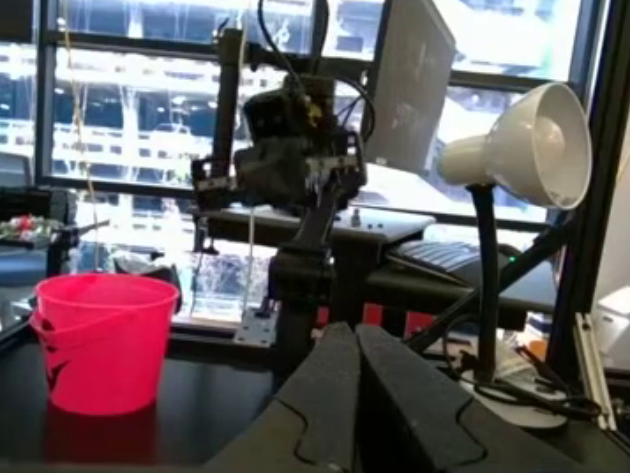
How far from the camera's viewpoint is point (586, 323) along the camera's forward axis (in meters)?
0.745

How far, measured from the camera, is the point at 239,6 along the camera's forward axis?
332.5 centimetres

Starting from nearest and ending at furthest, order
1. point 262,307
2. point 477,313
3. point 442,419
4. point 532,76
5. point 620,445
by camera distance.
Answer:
point 442,419 < point 620,445 < point 477,313 < point 262,307 < point 532,76

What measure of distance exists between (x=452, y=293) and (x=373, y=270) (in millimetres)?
158

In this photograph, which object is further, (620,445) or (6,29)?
(6,29)

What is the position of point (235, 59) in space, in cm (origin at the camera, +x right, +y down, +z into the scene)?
(-16.9, -37.3, 120.7)

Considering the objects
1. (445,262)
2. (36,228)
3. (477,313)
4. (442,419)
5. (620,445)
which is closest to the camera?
(442,419)

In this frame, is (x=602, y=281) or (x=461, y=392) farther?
(x=602, y=281)

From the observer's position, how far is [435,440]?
0.206 feet

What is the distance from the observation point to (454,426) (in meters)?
0.066

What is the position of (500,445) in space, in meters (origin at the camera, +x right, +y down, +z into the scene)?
(0.020, 0.022, 0.062)

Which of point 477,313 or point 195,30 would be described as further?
point 195,30

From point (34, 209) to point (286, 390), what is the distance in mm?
2310

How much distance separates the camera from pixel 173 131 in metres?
3.378

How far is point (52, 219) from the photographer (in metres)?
2.134

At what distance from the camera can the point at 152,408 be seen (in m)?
0.576

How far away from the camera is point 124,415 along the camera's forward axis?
551mm

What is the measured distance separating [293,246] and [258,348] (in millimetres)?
144

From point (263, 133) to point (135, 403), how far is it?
308 mm

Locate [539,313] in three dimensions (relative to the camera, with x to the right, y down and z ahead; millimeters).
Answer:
(391, 136, 1021)

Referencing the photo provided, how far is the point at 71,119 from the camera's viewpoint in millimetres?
3317

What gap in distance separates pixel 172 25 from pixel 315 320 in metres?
2.987

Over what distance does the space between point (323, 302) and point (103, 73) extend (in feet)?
9.936
